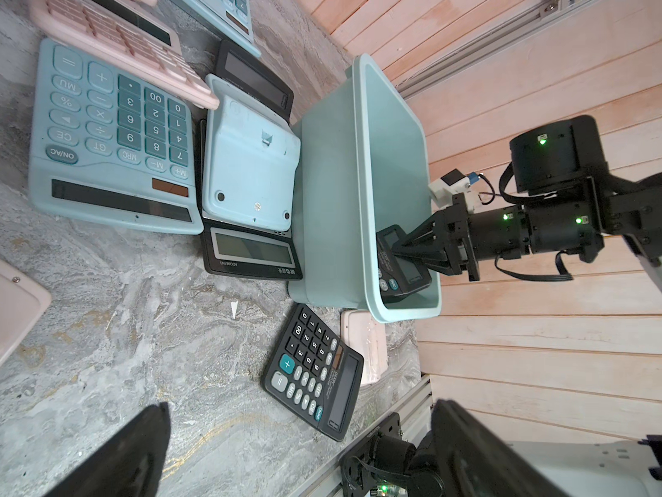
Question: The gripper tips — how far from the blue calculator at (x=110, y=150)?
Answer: Approximately 23.5 cm.

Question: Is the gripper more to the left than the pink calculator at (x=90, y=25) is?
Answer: No.

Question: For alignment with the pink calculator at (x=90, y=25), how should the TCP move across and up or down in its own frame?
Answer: 13.8 cm left, 13.2 cm up.

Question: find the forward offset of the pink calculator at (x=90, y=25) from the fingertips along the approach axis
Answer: 16.6 cm.

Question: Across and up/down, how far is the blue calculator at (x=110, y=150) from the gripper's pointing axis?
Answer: 15.1 cm left, 5.7 cm up.

